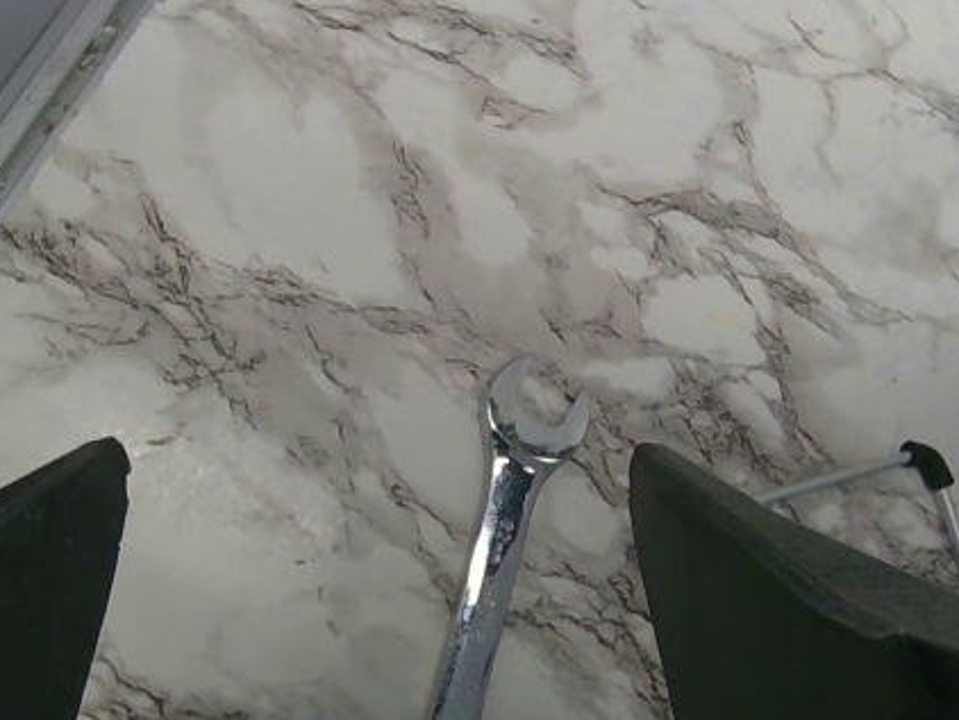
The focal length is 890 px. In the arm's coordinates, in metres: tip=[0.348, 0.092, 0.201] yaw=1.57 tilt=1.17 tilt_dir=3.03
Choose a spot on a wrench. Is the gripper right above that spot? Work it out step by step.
Wrench: at (528, 448)
Going straight down, the gripper lands at: (275, 543)
Offset right in the picture: about 0.095 m
Offset up in the picture: about 0.037 m
Picture right, in the arm's axes = (cos(yaw), sin(yaw)) = (cos(1.57), sin(1.57)) = (0.001, 1.000)
Picture up, in the arm's axes = (-sin(yaw), cos(yaw)) = (-1.000, 0.001)
Move = offset right * picture right + offset up * picture up = 0.095 * (0.001, 1.000) + 0.037 * (-1.000, 0.001) = (-0.037, 0.095) m
Target = tip + move = (0.348, 0.092) + (-0.037, 0.095) = (0.311, 0.187) m
Distance to move = sqrt((-0.037)^2 + 0.095^2) = 0.102 m
Lined up (within 0.02 m)? 0.102 >= 0.02, so no
